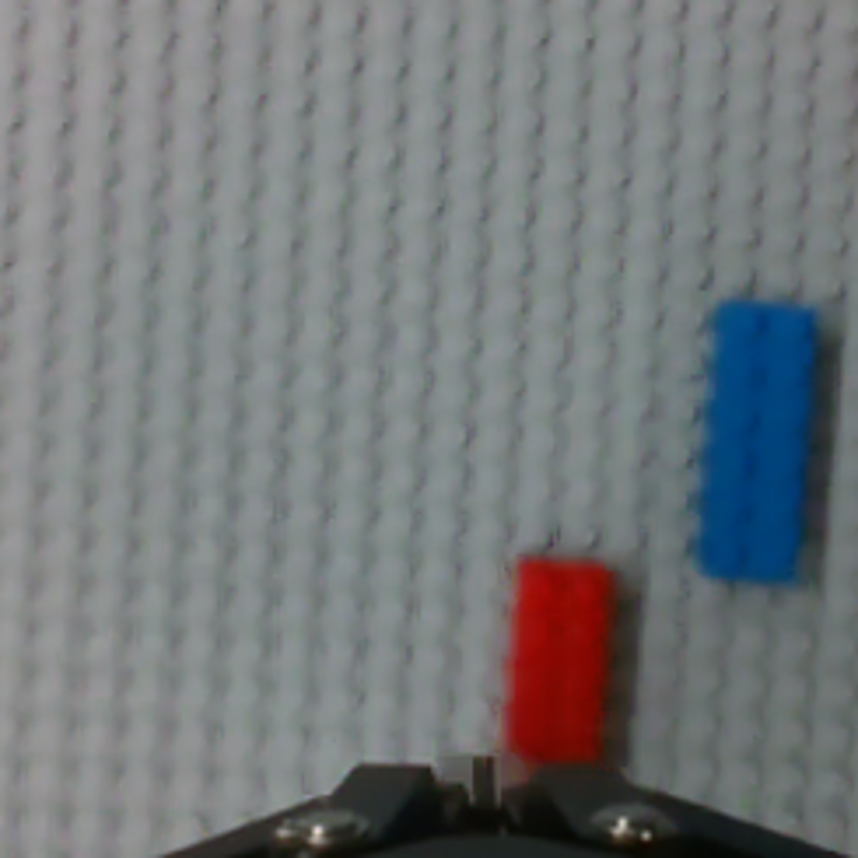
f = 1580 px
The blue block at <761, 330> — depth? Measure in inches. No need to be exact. about 11 inches
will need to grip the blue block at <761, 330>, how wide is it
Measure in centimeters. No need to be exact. about 2 centimeters
